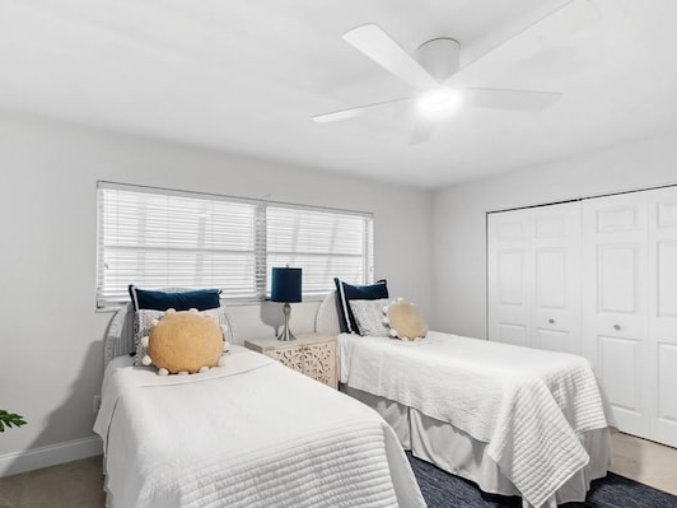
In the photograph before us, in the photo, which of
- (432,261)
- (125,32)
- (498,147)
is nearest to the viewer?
(125,32)

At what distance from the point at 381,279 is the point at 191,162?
230cm

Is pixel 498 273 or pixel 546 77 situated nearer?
pixel 546 77

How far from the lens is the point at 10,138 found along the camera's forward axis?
7.97 ft

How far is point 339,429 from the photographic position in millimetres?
1502

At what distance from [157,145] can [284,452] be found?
254cm

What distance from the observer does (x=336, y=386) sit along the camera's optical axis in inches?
134

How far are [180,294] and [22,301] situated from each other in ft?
3.17

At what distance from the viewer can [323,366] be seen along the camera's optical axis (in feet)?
10.9

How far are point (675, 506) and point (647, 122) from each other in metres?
2.38

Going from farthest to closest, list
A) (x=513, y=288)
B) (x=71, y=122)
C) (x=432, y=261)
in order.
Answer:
(x=432, y=261)
(x=513, y=288)
(x=71, y=122)

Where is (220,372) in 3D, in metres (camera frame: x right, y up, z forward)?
(-0.66, -0.66, 2.17)

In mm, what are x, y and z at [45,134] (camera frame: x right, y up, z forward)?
(-1971, 801, 2533)

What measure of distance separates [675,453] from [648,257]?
1411 millimetres

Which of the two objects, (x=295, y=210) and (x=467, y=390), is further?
(x=295, y=210)

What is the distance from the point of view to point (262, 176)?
356cm

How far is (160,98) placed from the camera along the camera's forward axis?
2.28 meters

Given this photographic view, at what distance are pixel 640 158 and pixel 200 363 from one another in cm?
357

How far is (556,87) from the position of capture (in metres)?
2.25

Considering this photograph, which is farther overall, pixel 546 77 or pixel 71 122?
pixel 71 122

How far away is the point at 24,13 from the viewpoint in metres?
1.51

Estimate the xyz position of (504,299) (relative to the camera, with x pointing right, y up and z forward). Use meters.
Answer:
(1.70, -0.47, 4.15)

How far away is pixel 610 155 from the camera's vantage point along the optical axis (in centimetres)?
337
